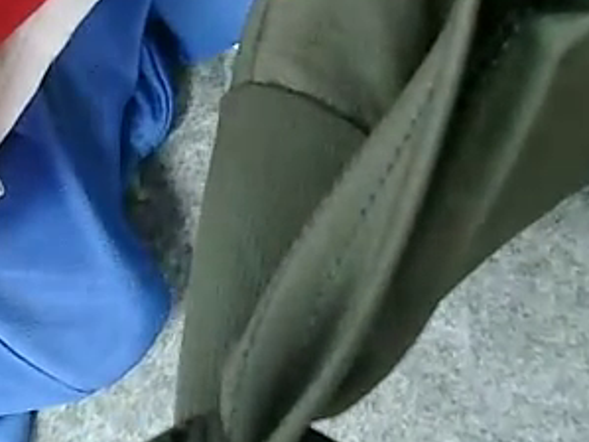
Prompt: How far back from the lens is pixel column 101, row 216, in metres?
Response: 0.216 metres

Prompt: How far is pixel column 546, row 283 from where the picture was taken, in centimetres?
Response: 22.1 centimetres

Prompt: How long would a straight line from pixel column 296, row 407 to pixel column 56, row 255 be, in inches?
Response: 4.4 inches

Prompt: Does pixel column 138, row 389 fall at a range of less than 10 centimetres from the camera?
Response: no

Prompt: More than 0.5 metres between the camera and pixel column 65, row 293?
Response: no

